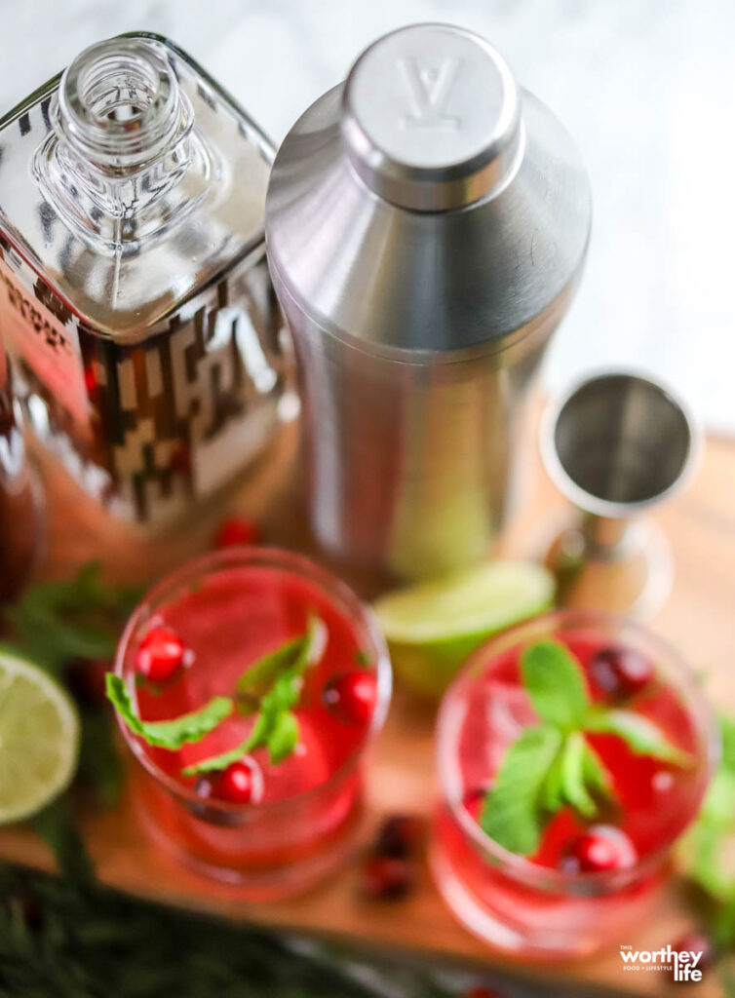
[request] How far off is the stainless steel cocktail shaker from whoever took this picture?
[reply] about 52.4 cm
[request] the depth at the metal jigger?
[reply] about 68.2 cm
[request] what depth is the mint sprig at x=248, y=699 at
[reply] about 61.3 cm
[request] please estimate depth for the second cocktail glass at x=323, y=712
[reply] about 62.0 cm
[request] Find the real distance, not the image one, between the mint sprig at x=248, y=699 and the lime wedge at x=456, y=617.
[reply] about 8.0 cm
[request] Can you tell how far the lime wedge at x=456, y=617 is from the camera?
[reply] about 65.1 cm
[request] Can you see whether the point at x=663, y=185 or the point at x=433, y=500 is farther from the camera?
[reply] the point at x=663, y=185
